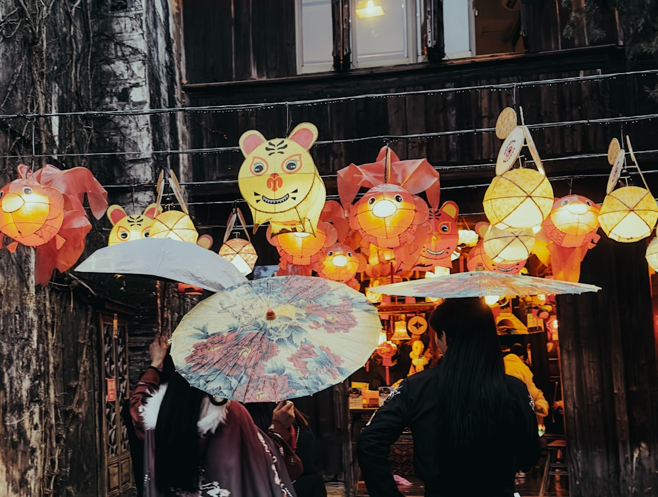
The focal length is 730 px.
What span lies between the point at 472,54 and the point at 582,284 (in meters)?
7.20

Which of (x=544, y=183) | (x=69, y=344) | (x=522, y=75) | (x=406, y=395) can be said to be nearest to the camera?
(x=406, y=395)

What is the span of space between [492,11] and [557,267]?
173 inches

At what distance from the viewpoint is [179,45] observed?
35.5ft

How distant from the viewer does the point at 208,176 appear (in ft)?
34.3

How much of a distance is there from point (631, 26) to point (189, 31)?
611 centimetres

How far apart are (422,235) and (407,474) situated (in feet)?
17.1

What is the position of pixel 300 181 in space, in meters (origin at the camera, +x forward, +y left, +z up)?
(6.27, 0.24, 0.58)

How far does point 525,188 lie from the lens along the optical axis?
6070 mm

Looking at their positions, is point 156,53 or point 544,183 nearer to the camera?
point 544,183

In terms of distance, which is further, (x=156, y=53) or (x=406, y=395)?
(x=156, y=53)

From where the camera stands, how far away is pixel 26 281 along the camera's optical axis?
7648 millimetres

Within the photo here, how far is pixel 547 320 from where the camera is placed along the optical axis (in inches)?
472

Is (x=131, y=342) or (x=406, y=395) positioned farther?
(x=131, y=342)

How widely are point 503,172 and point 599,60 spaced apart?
184 inches

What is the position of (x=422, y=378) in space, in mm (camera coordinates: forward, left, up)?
(3633, -461, -646)

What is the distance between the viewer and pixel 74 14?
31.3ft

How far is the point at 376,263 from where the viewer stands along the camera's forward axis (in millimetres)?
11281

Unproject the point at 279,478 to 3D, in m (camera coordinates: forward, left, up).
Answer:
(4.05, 0.27, -1.27)

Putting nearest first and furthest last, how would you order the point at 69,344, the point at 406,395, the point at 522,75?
the point at 406,395 < the point at 69,344 < the point at 522,75

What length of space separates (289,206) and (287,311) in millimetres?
2628

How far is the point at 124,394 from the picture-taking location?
9898mm

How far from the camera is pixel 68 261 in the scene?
7.07m
